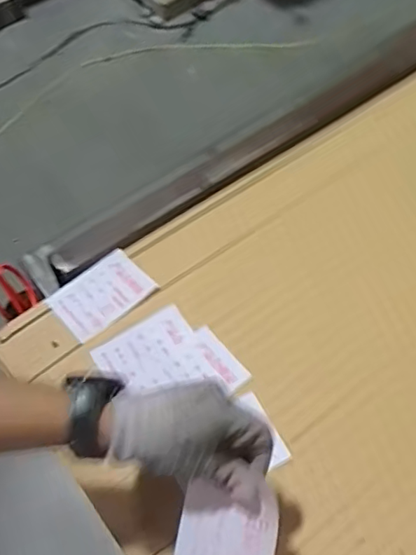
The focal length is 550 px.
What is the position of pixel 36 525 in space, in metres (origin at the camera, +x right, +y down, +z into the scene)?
(-0.474, 0.684, 1.466)

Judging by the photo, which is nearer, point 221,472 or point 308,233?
point 221,472

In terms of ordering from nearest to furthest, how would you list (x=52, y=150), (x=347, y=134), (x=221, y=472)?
1. (x=221, y=472)
2. (x=347, y=134)
3. (x=52, y=150)

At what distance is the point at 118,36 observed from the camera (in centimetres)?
231.6

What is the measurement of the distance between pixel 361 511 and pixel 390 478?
42 mm

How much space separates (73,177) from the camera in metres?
2.22

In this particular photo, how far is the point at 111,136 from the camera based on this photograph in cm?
226.3

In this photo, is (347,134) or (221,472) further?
(347,134)

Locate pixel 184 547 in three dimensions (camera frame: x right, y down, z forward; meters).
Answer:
(-0.018, 0.211, 0.416)

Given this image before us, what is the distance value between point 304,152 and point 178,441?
1.550 feet

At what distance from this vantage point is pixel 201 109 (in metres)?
2.29

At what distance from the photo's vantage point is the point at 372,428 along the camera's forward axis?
0.53m

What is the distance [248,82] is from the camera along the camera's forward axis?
7.525 feet

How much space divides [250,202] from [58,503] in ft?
3.87

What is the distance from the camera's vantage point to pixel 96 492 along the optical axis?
0.50 meters

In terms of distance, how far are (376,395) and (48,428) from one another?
32.3 cm

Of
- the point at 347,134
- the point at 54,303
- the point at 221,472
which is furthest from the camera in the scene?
the point at 347,134

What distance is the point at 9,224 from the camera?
2.14 metres

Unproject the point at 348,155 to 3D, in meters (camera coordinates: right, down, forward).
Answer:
(0.178, -0.154, 0.724)

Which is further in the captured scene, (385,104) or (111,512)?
(385,104)

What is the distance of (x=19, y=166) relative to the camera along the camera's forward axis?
6.974ft

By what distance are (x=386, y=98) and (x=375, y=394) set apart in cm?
43.5

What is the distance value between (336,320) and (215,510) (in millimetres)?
256
